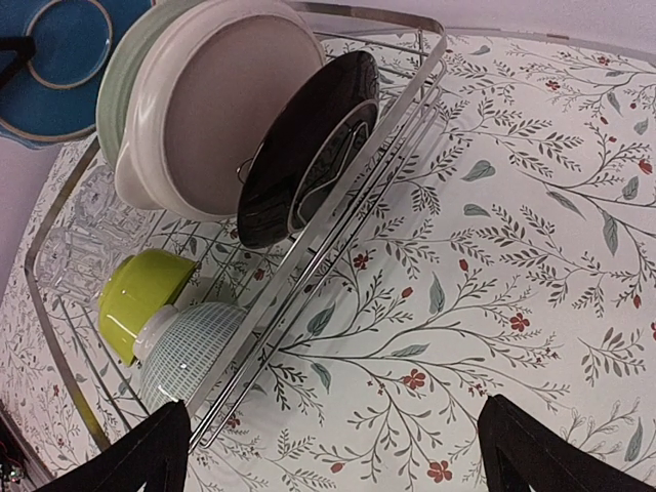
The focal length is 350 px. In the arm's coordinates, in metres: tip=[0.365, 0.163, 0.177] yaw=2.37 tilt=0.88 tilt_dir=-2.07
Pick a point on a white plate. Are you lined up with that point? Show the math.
White plate: at (223, 69)
Spot straight below the gripper: (405, 395)
Gap right in the picture ≈ -0.072 m
Gap up in the picture ≈ 0.193 m
Picture right, in the arm's axes = (cos(yaw), sin(yaw)) = (cos(2.37), sin(2.37)) = (-0.717, 0.697)
Picture up, in the arm's axes = (-sin(yaw), cos(yaw)) = (-0.697, -0.717)
Move = gap right × picture right + gap up × picture up = -0.072 × (-0.717, 0.697) + 0.193 × (-0.697, -0.717) = (-0.083, -0.189) m
Goal = tip + move = (0.365, 0.163) + (-0.083, -0.189) = (0.282, -0.026) m
Distance to move = √((-0.083)² + (-0.189)²) = 0.206 m
Lined up (within 0.02 m)? 0.206 ≥ 0.02, so no
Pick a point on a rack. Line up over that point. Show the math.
Rack: at (274, 282)
Spot straight below the gripper: (405, 395)
Gap right in the picture ≈ -0.054 m
Gap up in the picture ≈ 0.067 m
Picture right, in the arm's axes = (cos(yaw), sin(yaw)) = (cos(2.37), sin(2.37)) = (-0.717, 0.697)
Picture up, in the arm's axes = (-sin(yaw), cos(yaw)) = (-0.697, -0.717)
Move = gap right × picture right + gap up × picture up = -0.054 × (-0.717, 0.697) + 0.067 × (-0.697, -0.717) = (-0.008, -0.086) m
Goal = tip + move = (0.365, 0.163) + (-0.008, -0.086) = (0.357, 0.077) m
Distance to move = √((-0.008)² + (-0.086)²) = 0.086 m
Lined up already (within 0.02 m)? 0.086 ≥ 0.02, so no
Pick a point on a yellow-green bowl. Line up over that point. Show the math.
Yellow-green bowl: at (149, 281)
Spot straight below the gripper: (405, 395)
Gap right in the picture ≈ -0.169 m
Gap up in the picture ≈ 0.082 m
Picture right, in the arm's axes = (cos(yaw), sin(yaw)) = (cos(2.37), sin(2.37)) = (-0.717, 0.697)
Picture up, in the arm's axes = (-sin(yaw), cos(yaw)) = (-0.697, -0.717)
Move = gap right × picture right + gap up × picture up = -0.169 × (-0.717, 0.697) + 0.082 × (-0.697, -0.717) = (0.064, -0.177) m
Goal = tip + move = (0.365, 0.163) + (0.064, -0.177) = (0.429, -0.014) m
Distance to move = √(0.064² + (-0.177)²) = 0.188 m
Lined up already (within 0.02 m)? 0.188 ≥ 0.02, so no
